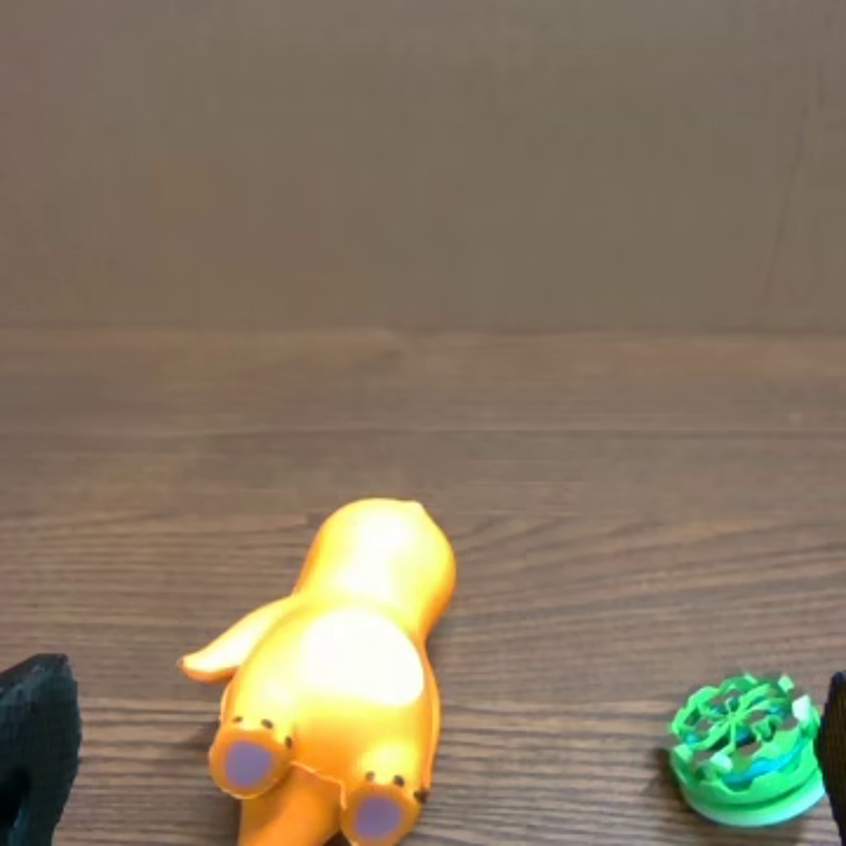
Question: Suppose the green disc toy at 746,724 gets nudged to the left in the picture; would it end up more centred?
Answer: yes

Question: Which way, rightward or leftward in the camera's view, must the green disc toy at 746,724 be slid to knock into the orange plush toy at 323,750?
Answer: leftward

